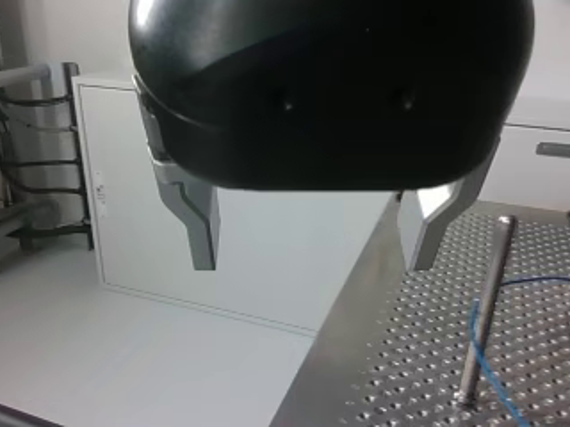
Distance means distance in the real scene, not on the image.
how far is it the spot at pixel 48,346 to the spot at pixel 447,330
Measured point to point, the spot at pixel 48,346 and the spot at pixel 447,330 are 1.32 m apart.
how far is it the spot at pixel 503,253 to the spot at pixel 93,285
Measured point to point, the spot at pixel 503,253 and the spot at pixel 93,285 are 1.67 m apart.
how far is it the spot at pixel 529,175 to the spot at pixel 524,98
Measured point to point, the spot at pixel 529,175 and the spot at pixel 524,98 are 0.26 m apart.
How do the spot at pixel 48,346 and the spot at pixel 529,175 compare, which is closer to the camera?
In the comparison between the spot at pixel 48,346 and the spot at pixel 529,175, the closer to the camera is the spot at pixel 529,175.
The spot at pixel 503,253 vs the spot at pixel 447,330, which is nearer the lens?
Comparing the spot at pixel 503,253 with the spot at pixel 447,330, the nearer to the camera is the spot at pixel 503,253.
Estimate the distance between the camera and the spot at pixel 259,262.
Looking through the camera, the spot at pixel 259,262 is about 1.57 m away.
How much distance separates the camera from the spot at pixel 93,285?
The camera sees the spot at pixel 93,285 at a depth of 1.82 m.
